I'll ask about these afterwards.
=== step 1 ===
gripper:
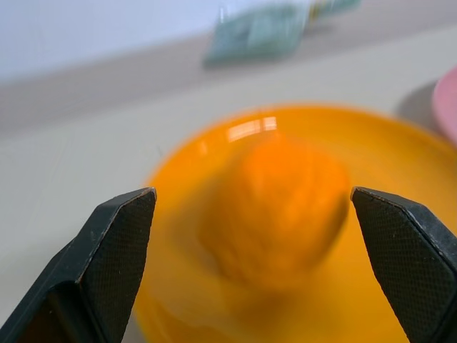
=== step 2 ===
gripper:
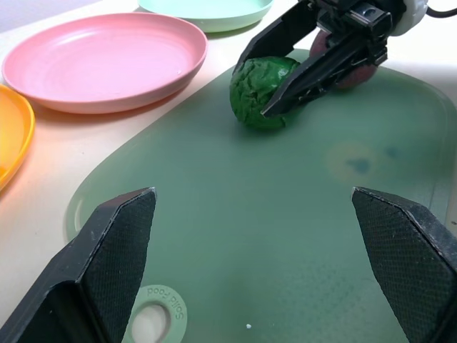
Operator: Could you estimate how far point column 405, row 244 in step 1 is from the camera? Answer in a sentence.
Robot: Measured from the camera, point column 405, row 244 in step 1 is 7.2 centimetres away.
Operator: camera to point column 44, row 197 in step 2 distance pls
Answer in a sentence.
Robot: From where the picture was taken, point column 44, row 197 in step 2 is about 19.0 centimetres away.
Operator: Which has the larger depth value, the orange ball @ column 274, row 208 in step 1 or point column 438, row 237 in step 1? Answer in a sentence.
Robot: Of the orange ball @ column 274, row 208 in step 1 and point column 438, row 237 in step 1, the more distant from the viewpoint is the orange ball @ column 274, row 208 in step 1.
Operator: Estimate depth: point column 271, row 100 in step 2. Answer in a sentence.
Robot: Along the camera's viewing axis, point column 271, row 100 in step 2 is 19.4 centimetres out.
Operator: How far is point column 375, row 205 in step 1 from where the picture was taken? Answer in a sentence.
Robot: The distance from the camera to point column 375, row 205 in step 1 comes out to 8.6 centimetres.
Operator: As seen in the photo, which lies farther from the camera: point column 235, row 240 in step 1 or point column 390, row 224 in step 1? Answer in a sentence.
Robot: Of point column 235, row 240 in step 1 and point column 390, row 224 in step 1, the more distant from the viewpoint is point column 235, row 240 in step 1.
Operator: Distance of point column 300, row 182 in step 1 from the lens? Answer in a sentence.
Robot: Point column 300, row 182 in step 1 is at a depth of 10.7 centimetres.
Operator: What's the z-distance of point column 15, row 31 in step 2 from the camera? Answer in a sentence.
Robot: From where the picture was taken, point column 15, row 31 in step 2 is about 39.8 centimetres away.
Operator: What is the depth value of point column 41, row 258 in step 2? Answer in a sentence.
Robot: Point column 41, row 258 in step 2 lies at roughly 16.0 centimetres from the camera.
